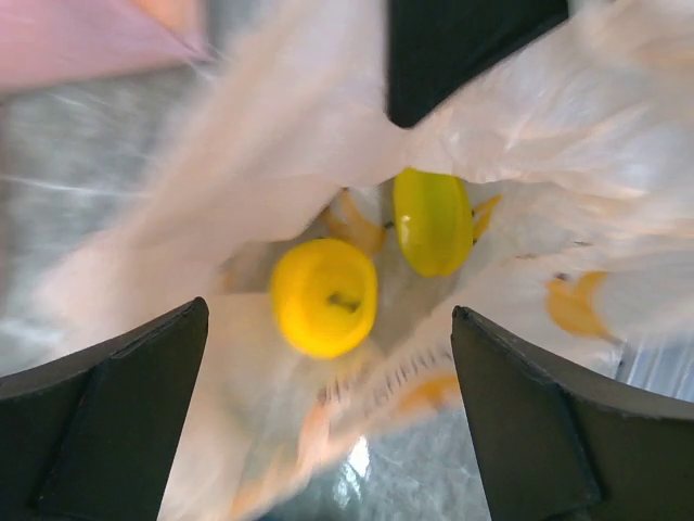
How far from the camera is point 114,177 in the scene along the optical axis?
0.314 meters

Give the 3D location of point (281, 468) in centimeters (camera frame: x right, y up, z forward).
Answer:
(-3.8, -12.1, 24.9)

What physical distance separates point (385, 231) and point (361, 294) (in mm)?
78

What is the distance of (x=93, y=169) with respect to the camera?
312 millimetres

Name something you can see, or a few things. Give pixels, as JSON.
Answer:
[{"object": "bag", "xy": [271, 163]}, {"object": "yellow fruit", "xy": [323, 296]}]

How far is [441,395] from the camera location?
0.211 meters

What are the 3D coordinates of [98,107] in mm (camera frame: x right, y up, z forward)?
(-183, 115, 311)

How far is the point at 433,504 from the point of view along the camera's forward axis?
0.345 metres

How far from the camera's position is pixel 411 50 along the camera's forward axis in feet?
0.457

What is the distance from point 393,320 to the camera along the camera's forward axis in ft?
1.091

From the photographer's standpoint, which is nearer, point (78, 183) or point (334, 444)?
point (334, 444)

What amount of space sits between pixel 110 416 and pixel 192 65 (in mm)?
298

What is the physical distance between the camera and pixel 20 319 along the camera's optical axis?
310 millimetres

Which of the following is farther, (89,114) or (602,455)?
(89,114)

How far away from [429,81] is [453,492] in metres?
0.326

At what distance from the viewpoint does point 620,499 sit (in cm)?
6.2

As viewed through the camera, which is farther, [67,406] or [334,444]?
[334,444]

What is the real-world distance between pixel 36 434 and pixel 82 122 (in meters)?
0.311
